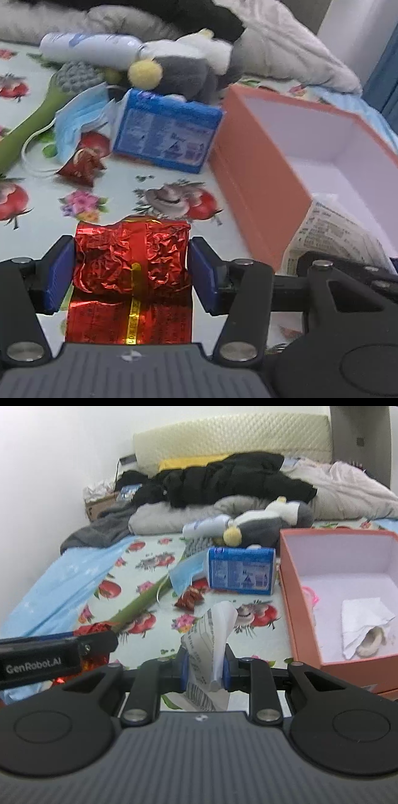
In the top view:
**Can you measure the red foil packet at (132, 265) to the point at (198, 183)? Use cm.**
Approximately 38.9 cm

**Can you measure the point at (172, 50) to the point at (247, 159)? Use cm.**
Approximately 25.5 cm

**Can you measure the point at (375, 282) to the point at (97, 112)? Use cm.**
Approximately 46.4 cm

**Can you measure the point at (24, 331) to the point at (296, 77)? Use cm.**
Approximately 105.5 cm

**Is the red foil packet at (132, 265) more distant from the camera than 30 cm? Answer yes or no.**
No

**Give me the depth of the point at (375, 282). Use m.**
Approximately 0.144 m

